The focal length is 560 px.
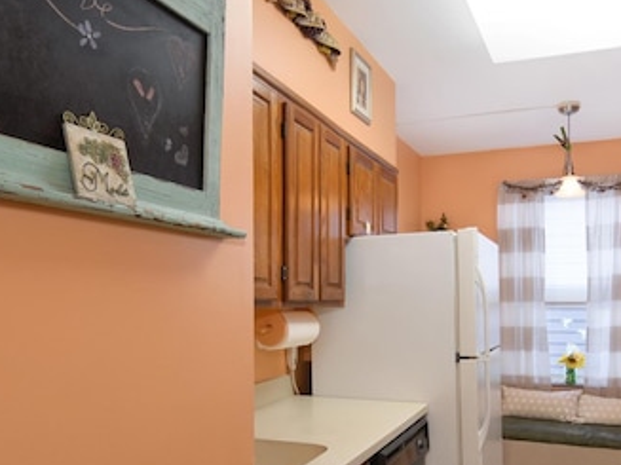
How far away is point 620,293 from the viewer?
3.98 metres

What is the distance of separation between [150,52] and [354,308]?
1.81 metres

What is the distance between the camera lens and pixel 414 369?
242 cm

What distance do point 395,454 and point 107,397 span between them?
1333mm

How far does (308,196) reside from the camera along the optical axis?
2207mm

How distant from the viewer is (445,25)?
2.66 meters

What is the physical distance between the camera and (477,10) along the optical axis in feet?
8.06

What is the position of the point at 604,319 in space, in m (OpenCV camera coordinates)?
(2.25, 0.67, 4.03)

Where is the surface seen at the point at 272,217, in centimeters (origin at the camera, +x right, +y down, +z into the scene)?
(-12, -4, 195)

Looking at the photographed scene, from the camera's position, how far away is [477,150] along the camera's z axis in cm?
469

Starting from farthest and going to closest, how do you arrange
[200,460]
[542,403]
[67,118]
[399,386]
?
[542,403]
[399,386]
[200,460]
[67,118]

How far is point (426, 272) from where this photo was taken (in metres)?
2.45

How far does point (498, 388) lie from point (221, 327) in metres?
2.20

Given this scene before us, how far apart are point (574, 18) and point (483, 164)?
227 cm

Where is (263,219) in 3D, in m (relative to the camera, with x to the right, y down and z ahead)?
(-0.15, -0.04, 1.89)

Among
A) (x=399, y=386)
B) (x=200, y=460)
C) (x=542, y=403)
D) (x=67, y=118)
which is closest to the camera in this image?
(x=67, y=118)

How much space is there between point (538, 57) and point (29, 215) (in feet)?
9.15

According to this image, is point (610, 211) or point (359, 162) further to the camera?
point (610, 211)

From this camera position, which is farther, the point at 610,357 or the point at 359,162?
the point at 610,357

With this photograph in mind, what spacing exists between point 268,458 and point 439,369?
0.89 m

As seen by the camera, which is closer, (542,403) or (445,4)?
(445,4)

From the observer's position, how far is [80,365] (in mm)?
821

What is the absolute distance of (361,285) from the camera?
2586mm
